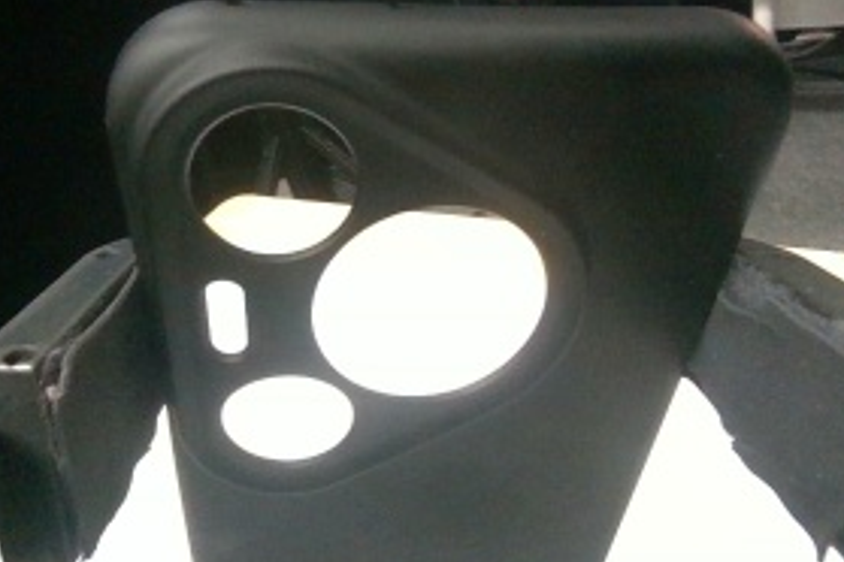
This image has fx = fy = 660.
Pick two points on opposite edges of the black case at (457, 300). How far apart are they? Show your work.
Actual span ~ 7.0 cm
Endpoints: (155, 300), (712, 300)
Span in the image = 712 - 155 = 557 px
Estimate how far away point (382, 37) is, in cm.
7.0
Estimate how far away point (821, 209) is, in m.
1.34
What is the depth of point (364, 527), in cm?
9.6
